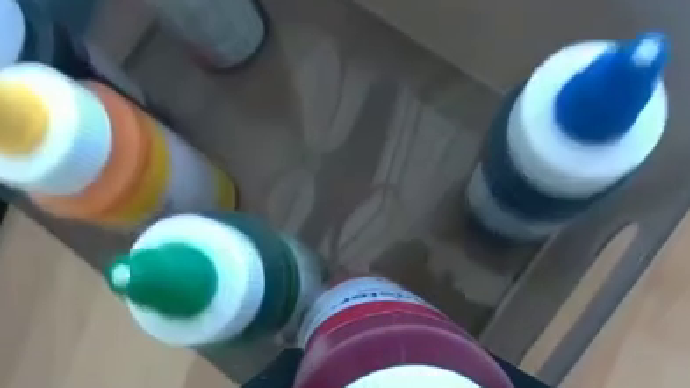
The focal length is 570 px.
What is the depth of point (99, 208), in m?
0.141
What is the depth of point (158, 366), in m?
0.219
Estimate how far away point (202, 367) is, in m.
0.217
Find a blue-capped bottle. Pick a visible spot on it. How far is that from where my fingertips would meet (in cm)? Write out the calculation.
Where the fingertips would meet: at (384, 375), depth ≈ 11.0 cm
Blue-capped bottle: at (578, 129), depth ≈ 10.5 cm
Forward = object depth - fingertip depth = 10.5 - 11.0 = -0.5 cm
Right of the fingertips ≈ 3.5 cm
Down from the fingertips ≈ -4.6 cm
Total distance = √(forward² + right² + down²) = √((-0.5)² + 3.5² + (-4.6)²) = 5.8 cm
